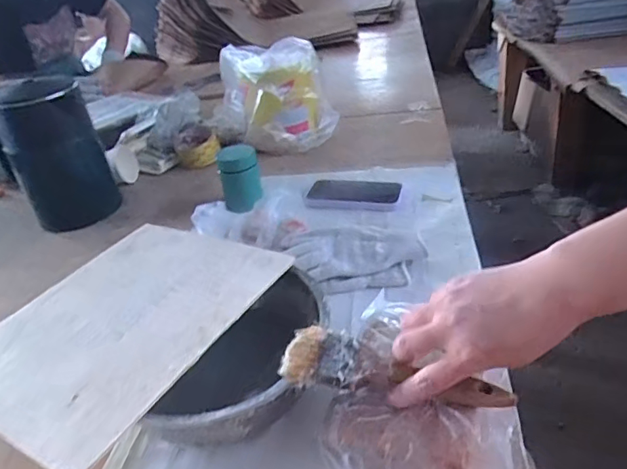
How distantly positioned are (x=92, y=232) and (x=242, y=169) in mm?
279

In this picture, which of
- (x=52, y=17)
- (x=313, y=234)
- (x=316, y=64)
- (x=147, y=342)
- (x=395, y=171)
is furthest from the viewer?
(x=52, y=17)

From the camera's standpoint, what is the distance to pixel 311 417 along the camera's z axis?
44.3 centimetres

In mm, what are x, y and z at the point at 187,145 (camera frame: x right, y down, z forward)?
(-259, -184, 1023)

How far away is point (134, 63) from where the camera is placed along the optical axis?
5.313 ft

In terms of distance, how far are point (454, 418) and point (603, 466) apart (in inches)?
36.22

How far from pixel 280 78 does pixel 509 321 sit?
2.343 feet

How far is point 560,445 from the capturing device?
108.6 cm

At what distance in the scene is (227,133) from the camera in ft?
3.540

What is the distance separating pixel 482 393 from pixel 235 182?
1.717 ft

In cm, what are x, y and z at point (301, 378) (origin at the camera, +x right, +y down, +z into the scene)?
(-0.9, 11.2, 38.6)

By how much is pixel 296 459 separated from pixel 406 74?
1.160m

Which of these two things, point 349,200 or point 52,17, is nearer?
point 349,200

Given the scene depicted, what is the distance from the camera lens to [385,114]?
1121 mm

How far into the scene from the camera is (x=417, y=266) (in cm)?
61.5

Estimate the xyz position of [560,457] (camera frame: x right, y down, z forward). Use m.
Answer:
(0.533, 0.482, 1.073)

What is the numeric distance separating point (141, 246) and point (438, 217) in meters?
0.413

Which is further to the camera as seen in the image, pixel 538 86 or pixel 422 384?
pixel 538 86

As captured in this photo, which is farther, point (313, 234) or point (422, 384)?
point (313, 234)

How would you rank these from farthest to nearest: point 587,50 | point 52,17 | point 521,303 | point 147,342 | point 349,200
1. point 587,50
2. point 52,17
3. point 349,200
4. point 147,342
5. point 521,303

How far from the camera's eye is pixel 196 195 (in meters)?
0.889

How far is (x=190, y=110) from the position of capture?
1163mm

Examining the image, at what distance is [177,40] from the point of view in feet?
6.248
